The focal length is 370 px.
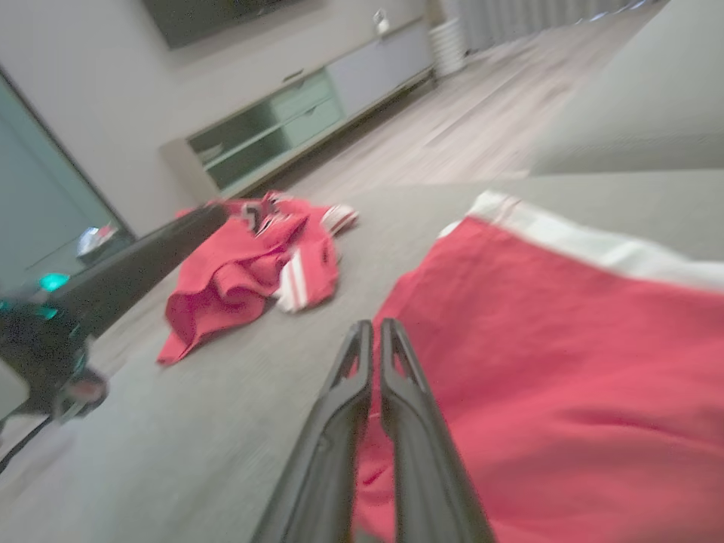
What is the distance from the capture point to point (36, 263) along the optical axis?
6.427 feet

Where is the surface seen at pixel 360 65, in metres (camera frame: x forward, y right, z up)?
(2.529, -0.011, 1.339)

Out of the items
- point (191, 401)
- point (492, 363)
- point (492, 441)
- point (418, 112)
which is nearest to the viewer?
point (492, 441)

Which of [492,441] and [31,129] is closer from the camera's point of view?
[492,441]

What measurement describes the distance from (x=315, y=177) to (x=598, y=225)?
2.169 meters

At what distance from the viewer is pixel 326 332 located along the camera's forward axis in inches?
10.96

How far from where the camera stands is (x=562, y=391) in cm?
12.8

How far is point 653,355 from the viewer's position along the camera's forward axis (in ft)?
0.412

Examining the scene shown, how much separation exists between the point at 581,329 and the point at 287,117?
7.783 feet

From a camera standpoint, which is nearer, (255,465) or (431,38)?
(255,465)

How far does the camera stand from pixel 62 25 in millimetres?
1800

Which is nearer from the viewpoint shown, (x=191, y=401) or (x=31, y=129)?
(x=191, y=401)

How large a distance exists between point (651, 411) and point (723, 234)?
167 millimetres

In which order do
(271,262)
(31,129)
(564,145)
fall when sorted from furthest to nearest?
(31,129) → (564,145) → (271,262)

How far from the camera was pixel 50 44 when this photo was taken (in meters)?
1.784

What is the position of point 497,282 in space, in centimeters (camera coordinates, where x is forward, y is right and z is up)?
(16.2, 6.0, -0.5)

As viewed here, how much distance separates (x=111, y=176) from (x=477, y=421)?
7.796 ft

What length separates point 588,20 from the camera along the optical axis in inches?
113.12

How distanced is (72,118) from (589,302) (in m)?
2.419

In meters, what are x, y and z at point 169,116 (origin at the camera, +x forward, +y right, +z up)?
(2.151, -1.074, 0.862)

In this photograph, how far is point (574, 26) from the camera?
2.925 metres

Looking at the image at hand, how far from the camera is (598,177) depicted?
0.319 metres

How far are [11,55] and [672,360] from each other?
8.284 feet
